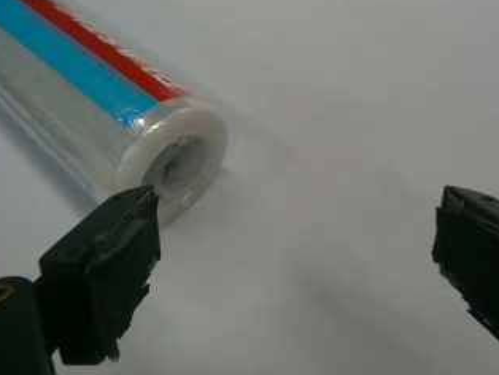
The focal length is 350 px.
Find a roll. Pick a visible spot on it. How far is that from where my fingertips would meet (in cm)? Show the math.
Where the fingertips would meet: at (293, 204), depth ≈ 11.2 cm
Roll: at (129, 132), depth ≈ 12.4 cm
Forward = object depth - fingertip depth = 12.4 - 11.2 = 1.2 cm
Right of the fingertips ≈ -5.8 cm
Down from the fingertips ≈ -2.5 cm
Total distance = sqrt(forward^2 + right^2 + down^2) = sqrt(1.2^2 + (-5.8)^2 + (-2.5)^2) = 6.4 cm
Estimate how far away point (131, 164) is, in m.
0.12
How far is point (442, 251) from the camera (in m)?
0.09
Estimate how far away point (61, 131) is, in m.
0.14
